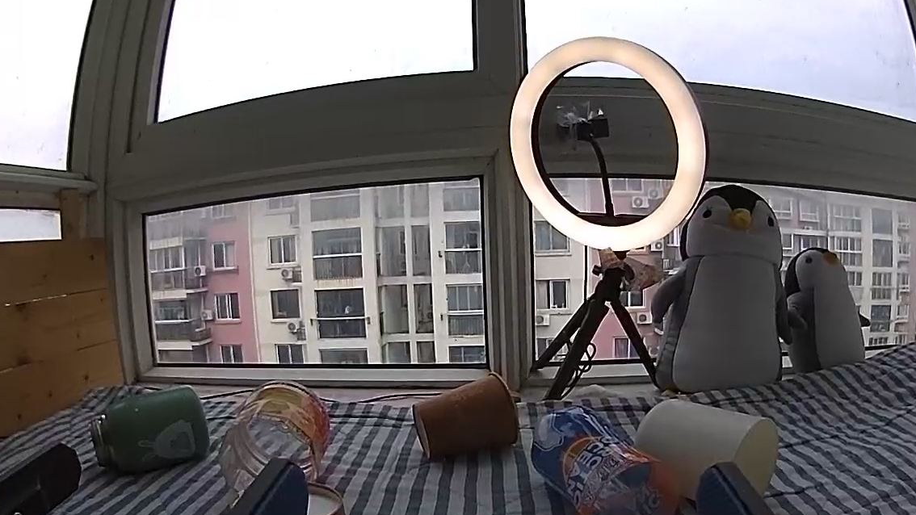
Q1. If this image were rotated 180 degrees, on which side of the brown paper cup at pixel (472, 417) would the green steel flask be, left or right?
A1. Right

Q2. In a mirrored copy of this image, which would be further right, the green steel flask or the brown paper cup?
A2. The green steel flask

